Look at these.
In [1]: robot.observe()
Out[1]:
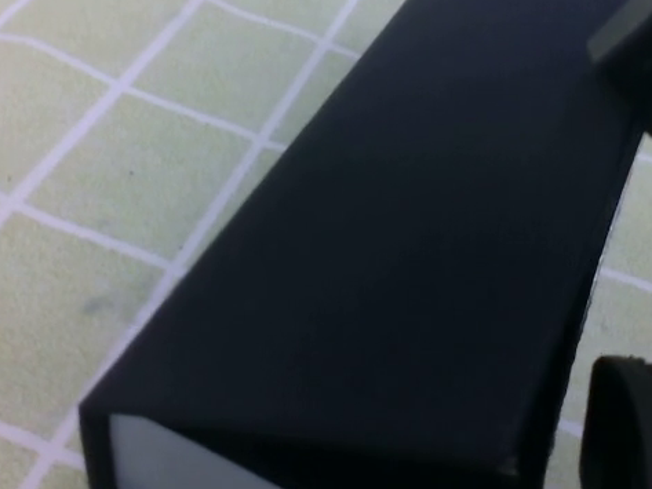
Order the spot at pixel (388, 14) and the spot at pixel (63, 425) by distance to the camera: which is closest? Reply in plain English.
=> Of the spot at pixel (388, 14) and the spot at pixel (63, 425), the lower depth value goes to the spot at pixel (63, 425).
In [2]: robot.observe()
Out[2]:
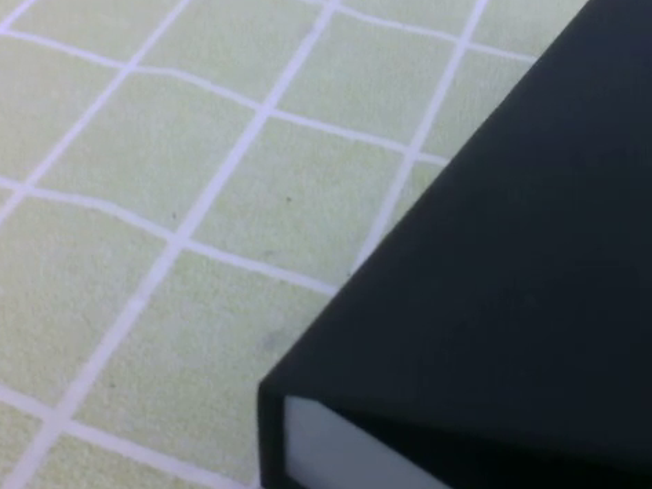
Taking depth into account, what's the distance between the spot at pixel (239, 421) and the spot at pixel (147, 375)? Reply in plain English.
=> The spot at pixel (239, 421) and the spot at pixel (147, 375) are 2.1 centimeters apart.
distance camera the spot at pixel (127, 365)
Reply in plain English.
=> The scene depth at the spot at pixel (127, 365) is 16.4 centimeters.
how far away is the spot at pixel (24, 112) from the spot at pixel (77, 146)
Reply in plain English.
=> Between the spot at pixel (77, 146) and the spot at pixel (24, 112), the distance is 1.9 centimeters.
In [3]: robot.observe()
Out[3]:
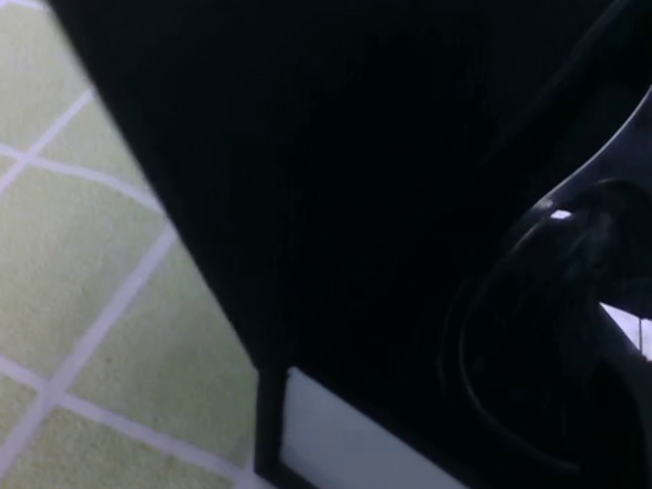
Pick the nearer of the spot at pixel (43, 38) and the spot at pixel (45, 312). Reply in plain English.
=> Of the spot at pixel (43, 38) and the spot at pixel (45, 312), nearest the camera position is the spot at pixel (45, 312).
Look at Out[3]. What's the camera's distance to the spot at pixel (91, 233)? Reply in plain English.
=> The estimated depth of the spot at pixel (91, 233) from the camera is 17.8 centimeters.
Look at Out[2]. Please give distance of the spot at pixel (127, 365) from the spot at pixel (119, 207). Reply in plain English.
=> The Euclidean distance from the spot at pixel (127, 365) to the spot at pixel (119, 207) measures 4.2 centimeters.
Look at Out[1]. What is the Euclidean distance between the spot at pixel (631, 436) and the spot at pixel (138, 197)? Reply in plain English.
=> The spot at pixel (138, 197) lies at a distance from the spot at pixel (631, 436) of about 13.5 centimeters.
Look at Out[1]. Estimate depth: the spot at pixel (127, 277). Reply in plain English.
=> From the lens, the spot at pixel (127, 277) is about 18.0 centimeters away.
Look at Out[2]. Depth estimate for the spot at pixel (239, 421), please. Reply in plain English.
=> The spot at pixel (239, 421) is at a depth of 15.8 centimeters.
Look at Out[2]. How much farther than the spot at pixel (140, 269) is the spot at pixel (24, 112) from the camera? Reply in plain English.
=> How much farther the spot at pixel (24, 112) is than the spot at pixel (140, 269) from the camera: 3.0 centimeters.
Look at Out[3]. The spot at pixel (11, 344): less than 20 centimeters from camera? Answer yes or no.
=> Yes
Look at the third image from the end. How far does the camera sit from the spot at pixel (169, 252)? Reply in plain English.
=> The spot at pixel (169, 252) has a depth from the camera of 18.6 centimeters.
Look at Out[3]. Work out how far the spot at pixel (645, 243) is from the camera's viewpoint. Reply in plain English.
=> The spot at pixel (645, 243) appears at a camera distance of 16.8 centimeters.
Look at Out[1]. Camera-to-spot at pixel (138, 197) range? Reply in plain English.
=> Judging by eye, the spot at pixel (138, 197) is 19.5 centimeters from the camera.
